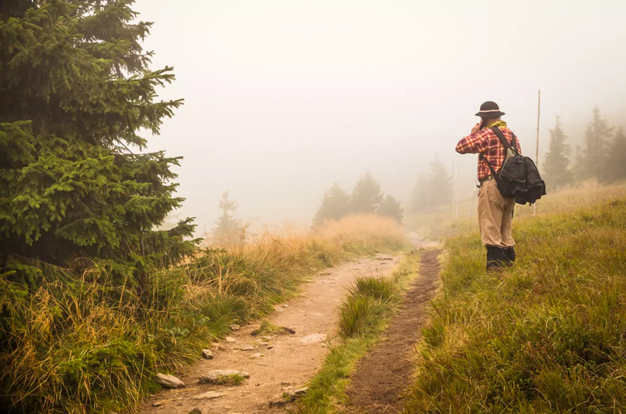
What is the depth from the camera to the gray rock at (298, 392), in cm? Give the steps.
Edge pixels: (288, 395), (308, 389)
True size across the view ≈ 18.2 cm
Size in pixels = √((308 - 288)² + (395 - 389)²) = 21 px
Focal length ≈ 360 px
Distance = focal length · true size / size in pixels = 360 · 18.2 / 21 = 312.0 cm
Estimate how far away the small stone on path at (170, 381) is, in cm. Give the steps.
Edge pixels: (156, 377), (185, 385)
True size across the view ≈ 29.0 cm
Size in pixels = √((185 - 156)² + (385 - 377)²) = 30 px
Distance = focal length · true size / size in pixels = 360 · 29.0 / 30 = 348.0 cm
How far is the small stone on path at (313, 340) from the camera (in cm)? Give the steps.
Edge pixels: (299, 340), (326, 337)
True size across the view ≈ 37.7 cm
Size in pixels = √((326 - 299)² + (340 - 337)²) = 27 px
Distance = focal length · true size / size in pixels = 360 · 37.7 / 27 = 502.7 cm
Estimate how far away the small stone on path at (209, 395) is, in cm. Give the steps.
Edge pixels: (193, 397), (225, 393)
True size across the view ≈ 29.5 cm
Size in pixels = √((225 - 193)² + (397 - 393)²) = 32 px
Distance = focal length · true size / size in pixels = 360 · 29.5 / 32 = 331.9 cm
